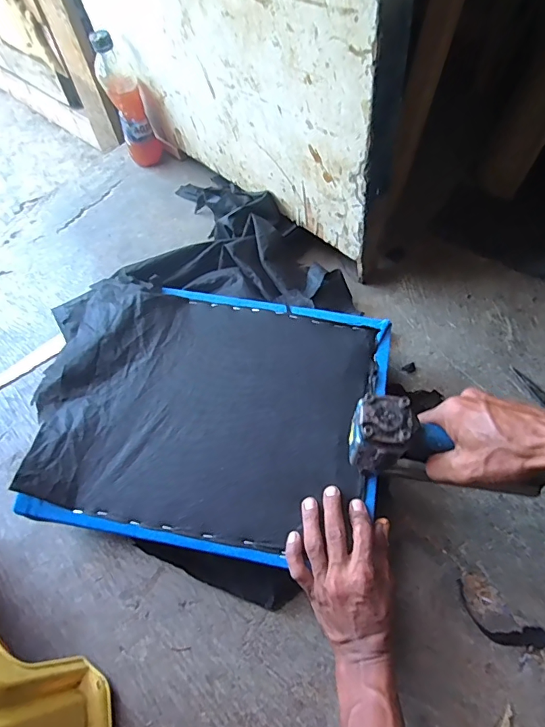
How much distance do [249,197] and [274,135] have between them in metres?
0.15

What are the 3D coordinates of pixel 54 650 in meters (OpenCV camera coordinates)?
(-0.244, 0.322, 0.509)

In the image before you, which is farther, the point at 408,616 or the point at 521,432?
the point at 408,616

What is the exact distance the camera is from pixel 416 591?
0.52 metres

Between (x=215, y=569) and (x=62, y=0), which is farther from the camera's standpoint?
(x=62, y=0)

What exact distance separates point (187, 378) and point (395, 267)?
0.39 meters

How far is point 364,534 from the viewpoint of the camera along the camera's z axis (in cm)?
45.2

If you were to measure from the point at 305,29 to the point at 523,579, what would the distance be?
63.7 centimetres

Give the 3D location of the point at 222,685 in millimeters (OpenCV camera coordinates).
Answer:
(-54, 345, 486)

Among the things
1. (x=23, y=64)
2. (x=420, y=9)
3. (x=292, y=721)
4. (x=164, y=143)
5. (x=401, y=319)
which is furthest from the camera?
(x=23, y=64)

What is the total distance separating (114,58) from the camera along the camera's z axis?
73.8 centimetres

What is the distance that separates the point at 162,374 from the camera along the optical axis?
1.838 ft

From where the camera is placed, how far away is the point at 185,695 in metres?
0.48

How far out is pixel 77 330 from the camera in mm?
576

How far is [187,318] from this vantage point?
59.7cm

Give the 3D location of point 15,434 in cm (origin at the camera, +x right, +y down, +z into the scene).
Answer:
(-36.0, 9.9, 63.7)

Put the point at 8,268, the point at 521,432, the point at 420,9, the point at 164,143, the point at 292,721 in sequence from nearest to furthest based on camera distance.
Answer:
the point at 521,432
the point at 292,721
the point at 420,9
the point at 8,268
the point at 164,143

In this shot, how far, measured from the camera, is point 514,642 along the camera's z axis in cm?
49.0

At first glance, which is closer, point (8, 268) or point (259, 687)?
point (259, 687)

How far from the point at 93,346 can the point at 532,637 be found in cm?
59.7

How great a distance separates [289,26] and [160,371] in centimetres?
40.0

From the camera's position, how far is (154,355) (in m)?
0.57

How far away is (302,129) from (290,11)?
0.407 ft
